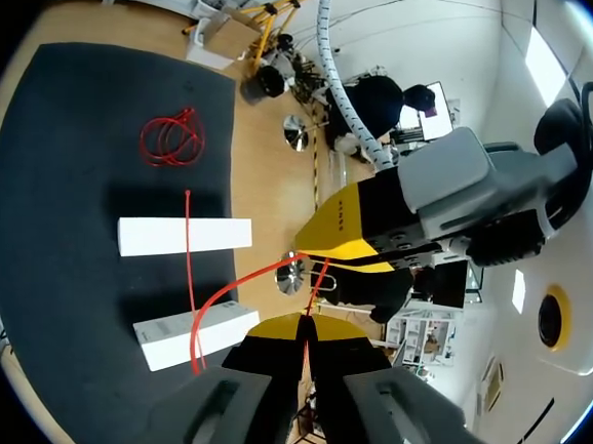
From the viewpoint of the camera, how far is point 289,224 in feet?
6.25

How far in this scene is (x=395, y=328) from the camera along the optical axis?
3860 millimetres

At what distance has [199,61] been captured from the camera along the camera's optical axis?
3.512 feet

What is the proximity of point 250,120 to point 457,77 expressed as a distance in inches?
125.40

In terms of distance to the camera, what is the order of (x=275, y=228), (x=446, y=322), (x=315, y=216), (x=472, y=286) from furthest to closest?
(x=472, y=286), (x=446, y=322), (x=275, y=228), (x=315, y=216)

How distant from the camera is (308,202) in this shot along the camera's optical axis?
83.83 inches

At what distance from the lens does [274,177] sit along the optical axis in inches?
70.00

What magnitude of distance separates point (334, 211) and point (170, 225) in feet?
1.10

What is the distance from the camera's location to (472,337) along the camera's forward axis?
2.98m

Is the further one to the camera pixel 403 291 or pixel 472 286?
pixel 472 286

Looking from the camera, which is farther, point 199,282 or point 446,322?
point 446,322

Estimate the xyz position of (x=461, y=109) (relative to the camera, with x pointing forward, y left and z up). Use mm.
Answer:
(2916, -3229, 2250)

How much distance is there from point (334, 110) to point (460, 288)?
1886mm

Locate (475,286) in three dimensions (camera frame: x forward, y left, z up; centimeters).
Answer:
(410.0, -473.0, -174.5)

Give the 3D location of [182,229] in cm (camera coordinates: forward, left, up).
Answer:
(34.8, 20.4, -1.3)

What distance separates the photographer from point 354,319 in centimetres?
287.7

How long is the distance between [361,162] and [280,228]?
7.052 ft

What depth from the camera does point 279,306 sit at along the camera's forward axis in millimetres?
1738

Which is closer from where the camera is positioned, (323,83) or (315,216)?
(315,216)

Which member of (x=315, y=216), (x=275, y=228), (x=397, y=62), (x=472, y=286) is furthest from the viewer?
(x=472, y=286)

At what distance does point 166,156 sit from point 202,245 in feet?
0.74

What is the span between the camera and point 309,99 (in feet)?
7.18

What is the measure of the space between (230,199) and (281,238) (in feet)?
4.20
